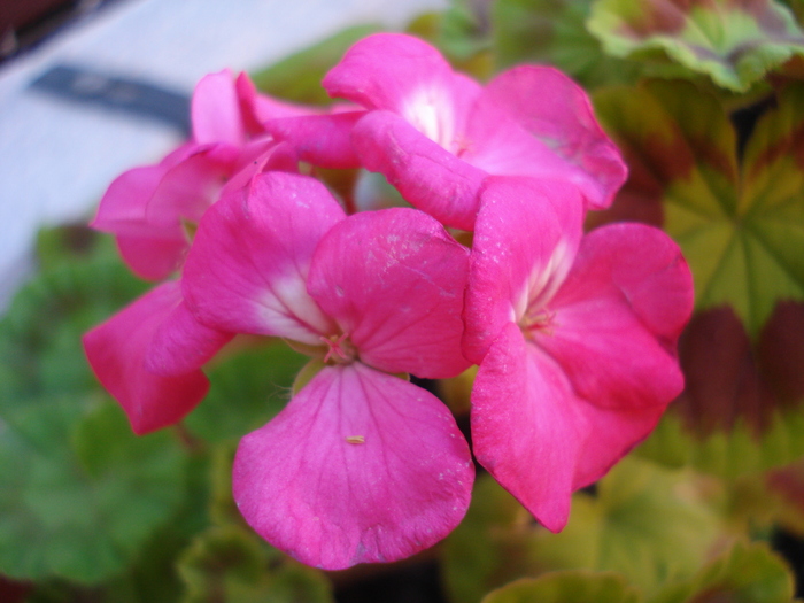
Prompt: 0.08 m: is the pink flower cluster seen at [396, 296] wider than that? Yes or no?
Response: no

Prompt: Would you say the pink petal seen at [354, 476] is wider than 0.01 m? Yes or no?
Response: yes

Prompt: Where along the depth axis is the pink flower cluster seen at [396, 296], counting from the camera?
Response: 0.104 m

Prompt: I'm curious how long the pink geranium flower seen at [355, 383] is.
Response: 0.042 m

